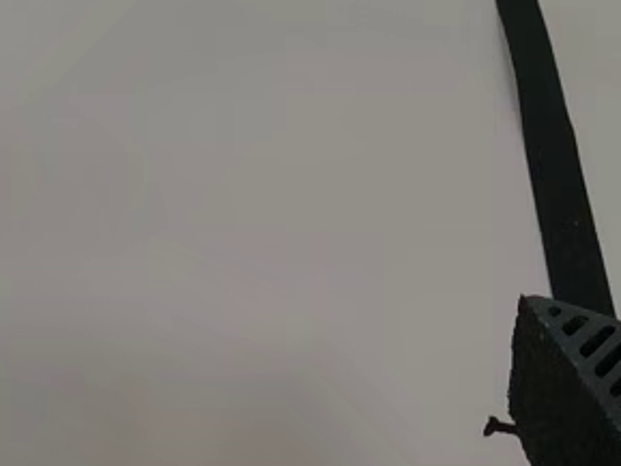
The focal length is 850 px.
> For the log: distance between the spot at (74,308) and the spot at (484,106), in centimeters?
22.1
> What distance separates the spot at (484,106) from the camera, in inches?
16.8
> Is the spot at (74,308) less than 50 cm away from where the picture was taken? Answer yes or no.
yes
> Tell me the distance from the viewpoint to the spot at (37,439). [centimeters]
29.2
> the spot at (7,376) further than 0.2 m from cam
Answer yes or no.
yes
